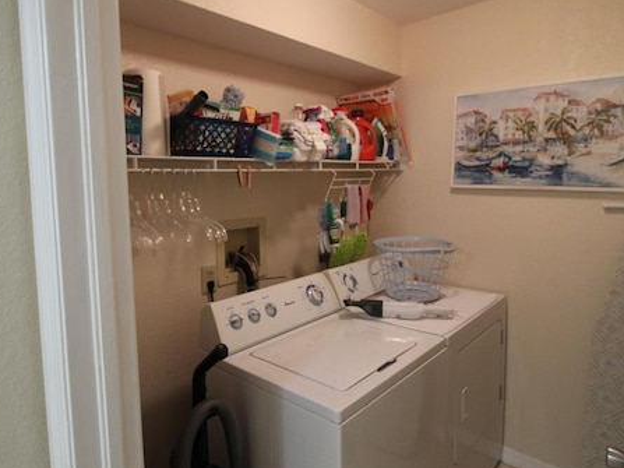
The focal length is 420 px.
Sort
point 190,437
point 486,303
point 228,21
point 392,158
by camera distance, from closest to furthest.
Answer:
1. point 190,437
2. point 228,21
3. point 486,303
4. point 392,158

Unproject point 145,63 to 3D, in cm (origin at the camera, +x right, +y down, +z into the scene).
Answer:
(-62, -63, 150)

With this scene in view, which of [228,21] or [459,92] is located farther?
[459,92]

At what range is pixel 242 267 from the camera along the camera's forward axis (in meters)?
1.84

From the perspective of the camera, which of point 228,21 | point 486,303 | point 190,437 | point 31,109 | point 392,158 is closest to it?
point 31,109

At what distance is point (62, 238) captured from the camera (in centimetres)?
58

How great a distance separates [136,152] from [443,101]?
5.46ft

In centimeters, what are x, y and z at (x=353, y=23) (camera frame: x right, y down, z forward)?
(20, -101, 199)

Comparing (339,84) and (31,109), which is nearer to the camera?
(31,109)

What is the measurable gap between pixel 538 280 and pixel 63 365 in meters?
2.11

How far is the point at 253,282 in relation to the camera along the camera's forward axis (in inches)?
71.8

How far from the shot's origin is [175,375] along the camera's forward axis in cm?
166

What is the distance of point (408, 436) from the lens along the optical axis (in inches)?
54.9

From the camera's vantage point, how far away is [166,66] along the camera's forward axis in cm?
157

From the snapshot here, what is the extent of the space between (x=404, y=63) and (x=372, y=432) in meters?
1.96

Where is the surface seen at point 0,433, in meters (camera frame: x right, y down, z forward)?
(-0.46, 0.29, 0.60)

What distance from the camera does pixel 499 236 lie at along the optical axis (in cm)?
219

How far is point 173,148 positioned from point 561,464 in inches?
92.1

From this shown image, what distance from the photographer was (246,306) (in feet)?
5.10

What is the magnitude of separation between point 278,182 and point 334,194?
0.41m

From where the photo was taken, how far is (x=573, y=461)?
2.11m

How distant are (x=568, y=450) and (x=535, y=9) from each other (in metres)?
2.11

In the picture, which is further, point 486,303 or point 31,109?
point 486,303
